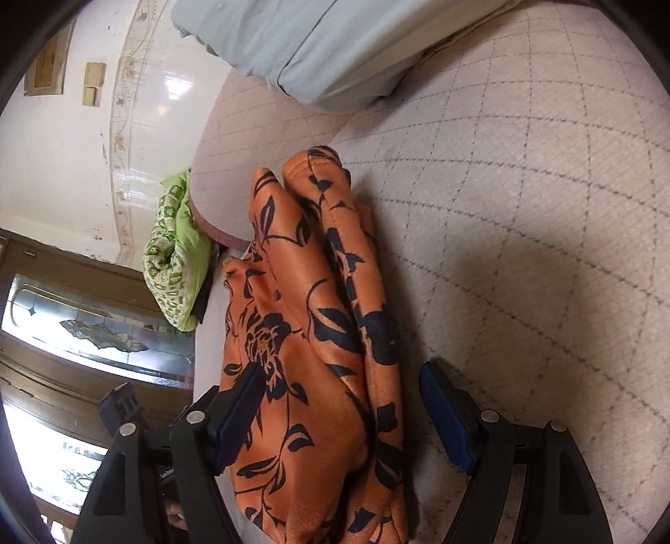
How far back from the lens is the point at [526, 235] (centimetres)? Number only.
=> 8
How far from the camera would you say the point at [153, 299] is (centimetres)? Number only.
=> 116
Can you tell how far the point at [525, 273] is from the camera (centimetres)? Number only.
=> 8
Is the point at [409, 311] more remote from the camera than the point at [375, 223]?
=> nope
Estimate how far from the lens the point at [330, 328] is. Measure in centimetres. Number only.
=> 11
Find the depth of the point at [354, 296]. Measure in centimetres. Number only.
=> 12
